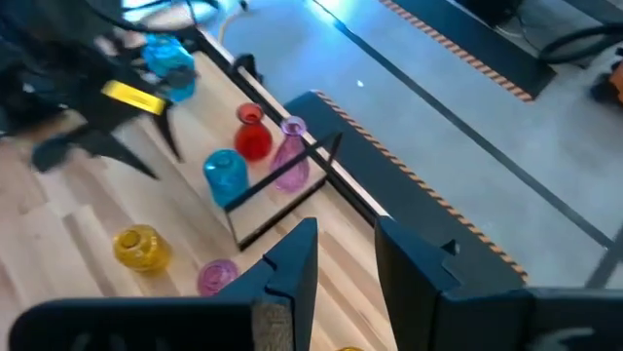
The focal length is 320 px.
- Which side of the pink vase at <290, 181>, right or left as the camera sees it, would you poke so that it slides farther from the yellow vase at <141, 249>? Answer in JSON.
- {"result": "left"}
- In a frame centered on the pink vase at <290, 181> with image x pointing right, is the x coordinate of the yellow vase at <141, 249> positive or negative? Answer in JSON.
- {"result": "negative"}
